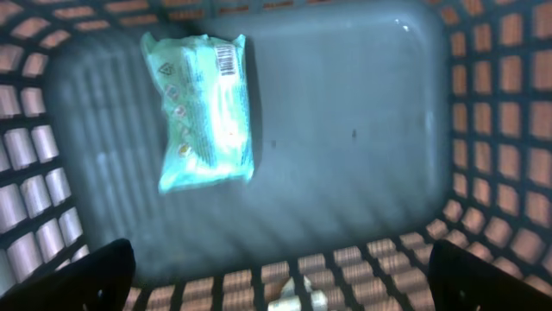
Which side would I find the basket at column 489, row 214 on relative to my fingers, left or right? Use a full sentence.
Compared with the jaws, the basket at column 489, row 214 is off to the right.
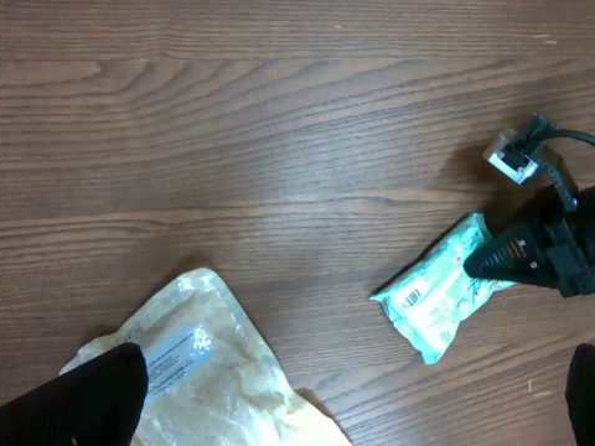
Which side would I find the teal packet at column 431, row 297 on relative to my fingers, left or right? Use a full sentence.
Compared with the jaws, the teal packet at column 431, row 297 is off to the right.
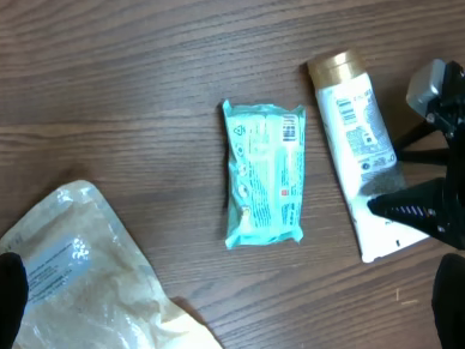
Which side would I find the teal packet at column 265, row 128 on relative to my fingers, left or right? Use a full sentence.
Compared with the jaws, the teal packet at column 265, row 128 is off to the right.
